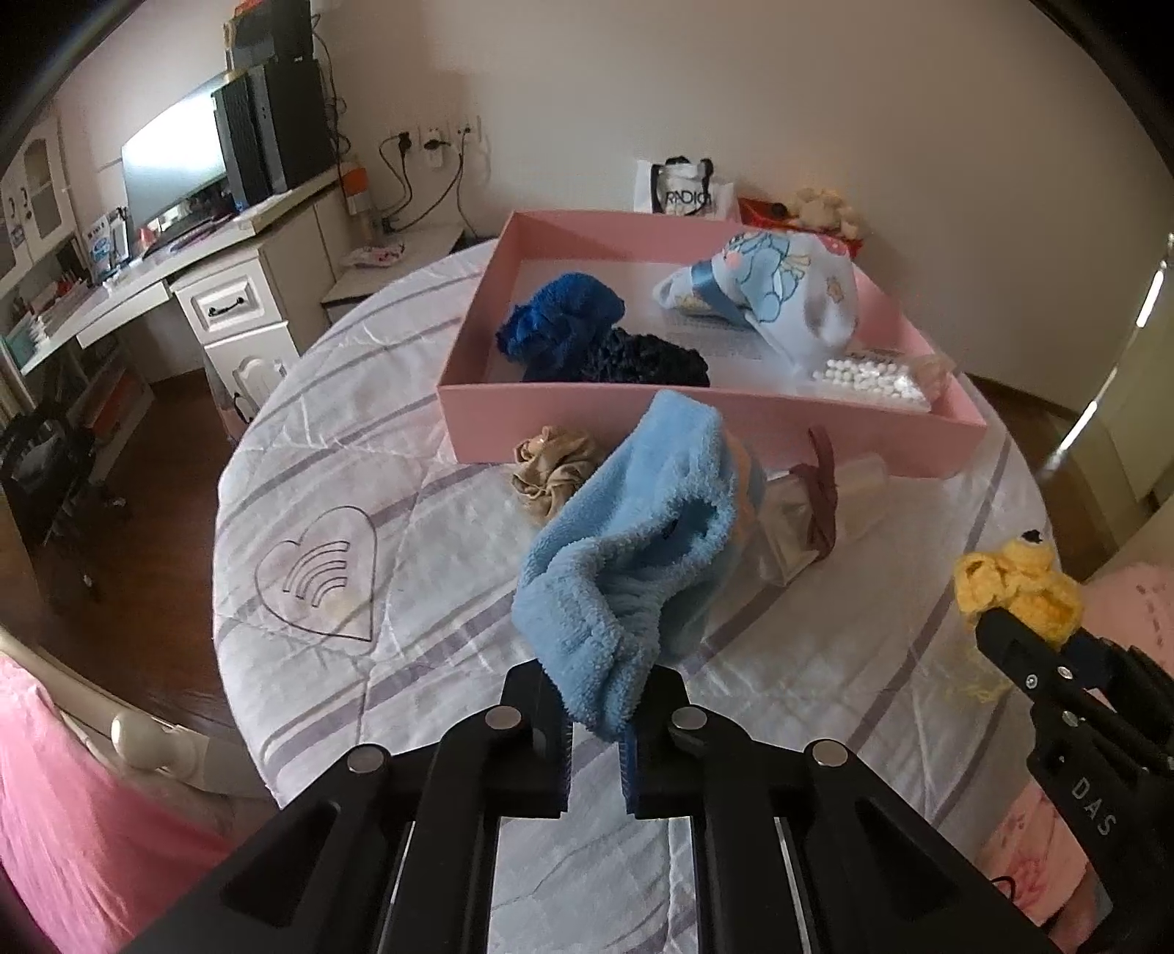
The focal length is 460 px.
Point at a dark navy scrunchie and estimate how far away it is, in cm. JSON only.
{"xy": [632, 360], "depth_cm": 20.8}
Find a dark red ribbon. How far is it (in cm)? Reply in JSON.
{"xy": [822, 492], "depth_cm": 17.2}
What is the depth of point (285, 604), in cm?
17.0
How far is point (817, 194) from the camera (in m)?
0.971
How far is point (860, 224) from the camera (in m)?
1.096
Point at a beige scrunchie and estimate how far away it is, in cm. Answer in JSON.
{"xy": [547, 470], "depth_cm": 17.9}
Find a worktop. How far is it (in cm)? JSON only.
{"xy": [353, 456], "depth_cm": 21.8}
